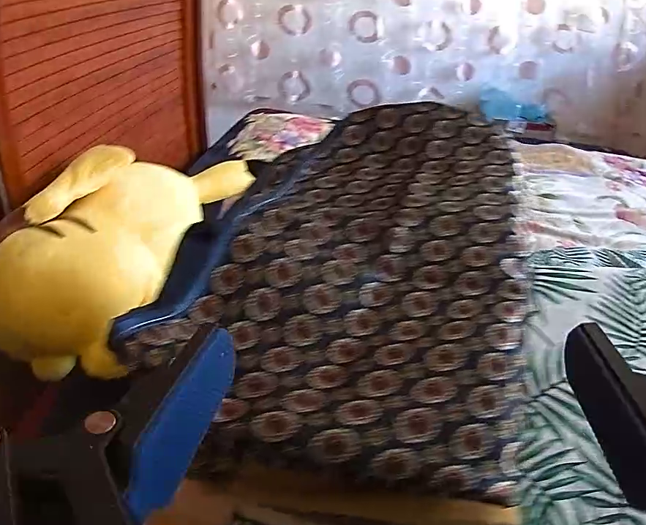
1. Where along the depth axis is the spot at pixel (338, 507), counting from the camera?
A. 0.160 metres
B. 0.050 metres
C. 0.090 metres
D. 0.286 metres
A. 0.160 metres
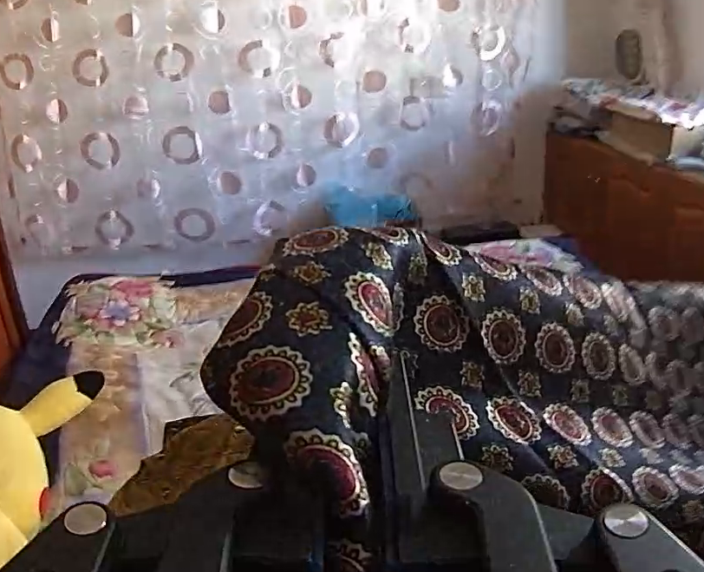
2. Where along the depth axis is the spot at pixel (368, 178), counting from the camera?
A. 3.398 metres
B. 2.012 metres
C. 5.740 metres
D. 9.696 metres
B. 2.012 metres
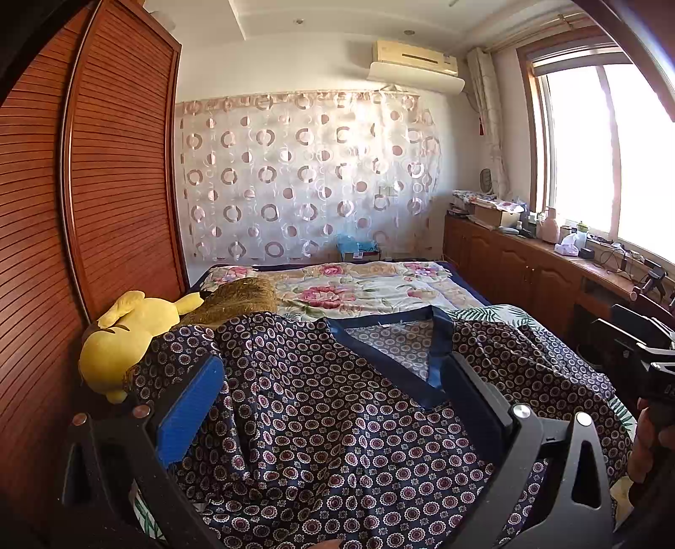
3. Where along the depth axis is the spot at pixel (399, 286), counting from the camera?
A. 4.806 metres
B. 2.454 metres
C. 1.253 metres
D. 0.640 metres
C. 1.253 metres
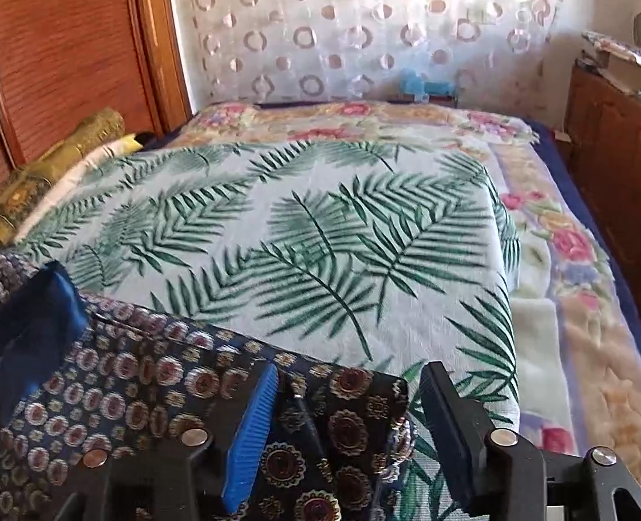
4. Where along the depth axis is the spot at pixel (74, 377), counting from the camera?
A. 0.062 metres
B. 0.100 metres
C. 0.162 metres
C. 0.162 metres
